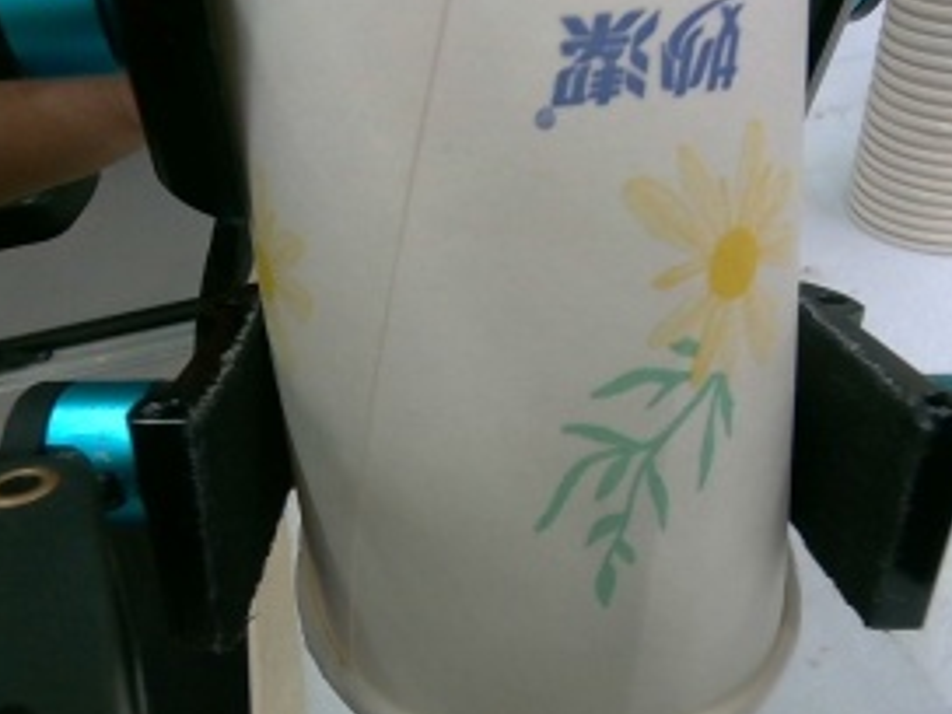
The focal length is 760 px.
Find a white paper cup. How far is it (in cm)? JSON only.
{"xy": [526, 204], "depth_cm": 6.7}
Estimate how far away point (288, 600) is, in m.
0.215
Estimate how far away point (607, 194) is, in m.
0.067
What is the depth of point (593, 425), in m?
0.074
